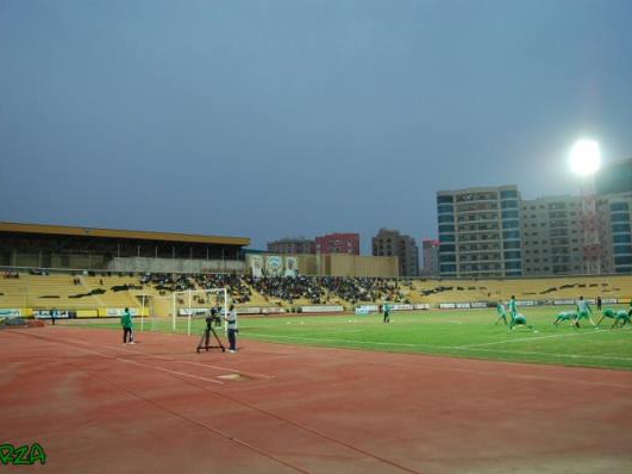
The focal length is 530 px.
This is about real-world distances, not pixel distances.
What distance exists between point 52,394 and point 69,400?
1221mm

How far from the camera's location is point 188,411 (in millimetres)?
10924

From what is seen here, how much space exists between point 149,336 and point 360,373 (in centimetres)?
2418

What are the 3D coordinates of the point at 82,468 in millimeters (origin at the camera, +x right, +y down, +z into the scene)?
(-3175, 3152, 7201)

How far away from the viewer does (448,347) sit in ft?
76.7

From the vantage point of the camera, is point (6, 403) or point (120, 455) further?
point (6, 403)

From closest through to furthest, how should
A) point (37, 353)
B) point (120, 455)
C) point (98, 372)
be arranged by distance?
point (120, 455), point (98, 372), point (37, 353)

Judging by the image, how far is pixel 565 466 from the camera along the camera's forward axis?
7061 mm

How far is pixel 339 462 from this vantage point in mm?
7276

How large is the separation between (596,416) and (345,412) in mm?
4666

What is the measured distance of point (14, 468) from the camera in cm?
735

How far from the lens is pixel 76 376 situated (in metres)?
16.5

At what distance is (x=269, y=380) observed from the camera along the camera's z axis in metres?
15.1

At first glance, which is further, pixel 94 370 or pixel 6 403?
pixel 94 370

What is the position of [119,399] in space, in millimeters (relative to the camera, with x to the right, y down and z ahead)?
(-4609, 3815, 12424)

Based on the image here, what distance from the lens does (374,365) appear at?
59.8 feet

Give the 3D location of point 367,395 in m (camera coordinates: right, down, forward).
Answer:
(1.20, 3.72, 12.42)

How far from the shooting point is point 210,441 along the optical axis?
8478 mm

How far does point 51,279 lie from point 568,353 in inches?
2530

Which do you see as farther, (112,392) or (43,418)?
(112,392)

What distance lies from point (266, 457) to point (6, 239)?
77.5 metres

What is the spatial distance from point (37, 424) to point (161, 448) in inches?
134

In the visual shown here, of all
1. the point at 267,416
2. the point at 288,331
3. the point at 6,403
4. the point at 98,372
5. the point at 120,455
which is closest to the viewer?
the point at 120,455
